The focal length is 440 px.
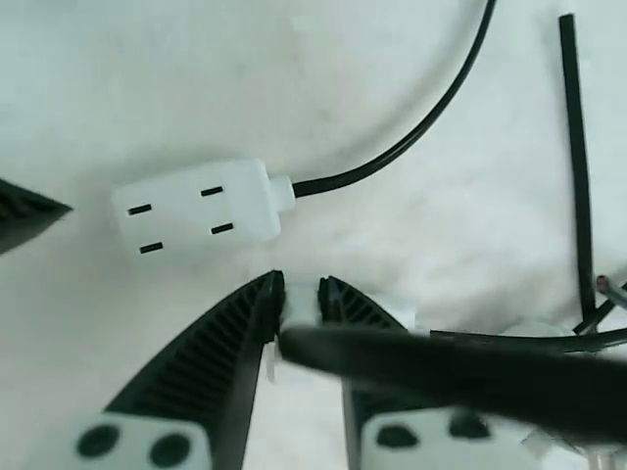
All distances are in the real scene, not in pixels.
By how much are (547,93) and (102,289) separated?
0.174m

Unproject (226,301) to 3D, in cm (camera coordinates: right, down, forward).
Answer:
(-2.6, 1.8, 11.8)

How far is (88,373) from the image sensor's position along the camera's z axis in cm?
14.7

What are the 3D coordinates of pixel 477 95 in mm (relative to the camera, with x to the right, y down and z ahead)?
(57, -52, 163)

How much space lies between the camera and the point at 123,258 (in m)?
0.146

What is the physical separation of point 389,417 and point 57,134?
0.432ft

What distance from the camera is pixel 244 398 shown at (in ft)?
0.318

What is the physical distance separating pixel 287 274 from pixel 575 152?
0.391 ft

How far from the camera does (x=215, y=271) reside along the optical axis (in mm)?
152

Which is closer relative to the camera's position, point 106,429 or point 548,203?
point 106,429

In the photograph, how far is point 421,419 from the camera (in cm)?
7.7

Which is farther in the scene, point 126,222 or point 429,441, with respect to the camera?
point 126,222

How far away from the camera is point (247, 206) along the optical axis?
134 millimetres

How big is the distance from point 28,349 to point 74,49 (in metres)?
0.097

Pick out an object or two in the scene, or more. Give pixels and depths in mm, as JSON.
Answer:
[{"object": "white outlet socket block", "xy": [197, 210], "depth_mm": 131}, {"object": "white two-prong plug", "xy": [302, 306], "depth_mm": 125}]

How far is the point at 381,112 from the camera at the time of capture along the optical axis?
0.158 metres

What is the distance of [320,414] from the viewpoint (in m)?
0.161

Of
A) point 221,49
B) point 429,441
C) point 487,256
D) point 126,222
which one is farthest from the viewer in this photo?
point 487,256
